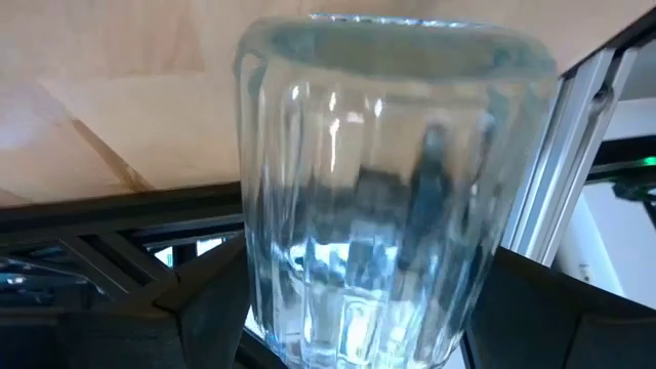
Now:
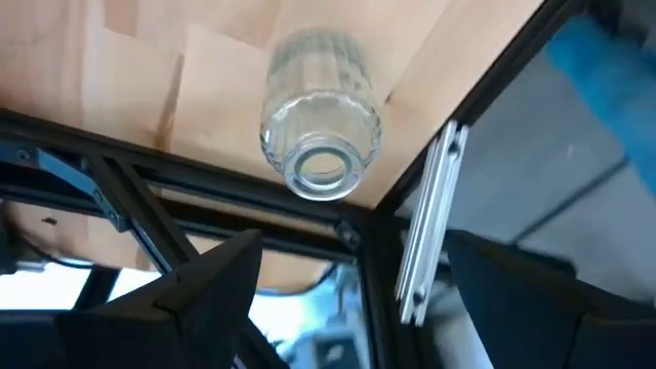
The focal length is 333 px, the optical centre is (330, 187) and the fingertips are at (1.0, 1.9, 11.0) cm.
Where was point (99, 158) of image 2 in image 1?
[75, 239]
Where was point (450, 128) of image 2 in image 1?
[600, 64]
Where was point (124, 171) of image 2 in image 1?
[107, 243]
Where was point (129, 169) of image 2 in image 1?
[114, 238]
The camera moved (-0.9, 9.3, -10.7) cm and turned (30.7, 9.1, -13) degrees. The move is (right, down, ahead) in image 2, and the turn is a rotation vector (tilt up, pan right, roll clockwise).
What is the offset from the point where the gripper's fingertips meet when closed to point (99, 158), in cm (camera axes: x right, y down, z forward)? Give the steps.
Same point in image 1: (75, 239)
Lens distortion: small
Without the rotation = (75, 239) rotated by (-30.7, -9.1, 13) degrees = (-134, 388)
Shift in x = -134 - 99 = -233 px
Pixels from centre = -134 - 330 = -464 px
Depth = (focal length × move right - pixels from centre × move ahead) / shift = (333 × (-0.9) - (-464) × (-10.7)) / (-233) = (-299.7 - 4964.8) / (-233) = -5264.5 / (-233) = 22.6 cm
Right of the camera = (x - centre x) × depth / focal length = (99 - 330) × 22.6 / 333 = -15.7 cm
Down from the camera = (y - centre y) × depth / focal length = (158 - 187) × 22.6 / 333 = -2.0 cm
From the fingertips = (right, down, depth) - fingertips = (-15.7, -2.0, 22.6) - (1.0, 1.9, 11.0) = (-16.7, -3.9, 11.6) cm
Is that point where the fingertips would close? no
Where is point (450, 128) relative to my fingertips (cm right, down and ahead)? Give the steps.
Same point in image 1: (600, 64)
Lens distortion: small
Without the rotation = (600, 64) rotated by (-30.7, -9.1, 13) degrees = (520, 302)
Shift in y = 302 - 128 = 174 px
Pixels from centre = 302 - 187 = 115 px
Depth = (focal length × move down - pixels from centre × move ahead) / shift = (333 × 9.3 - 115 × (-10.7)) / 174 = (3096.9 - (-1230.5)) / 174 = 4327.4 / 174 = 24.9 cm
Right of the camera = (x - centre x) × depth / focal length = (450 - 330) × 24.9 / 333 = 9.0 cm
Down from the camera = (y - centre y) × depth / focal length = (128 - 187) × 24.9 / 333 = -4.4 cm
From the fingertips = (right, down, depth) - fingertips = (9.0, -4.4, 24.9) - (1.0, 1.9, 11.0) = (8.0, -6.3, 13.9) cm
Is that point where the fingertips would close? no
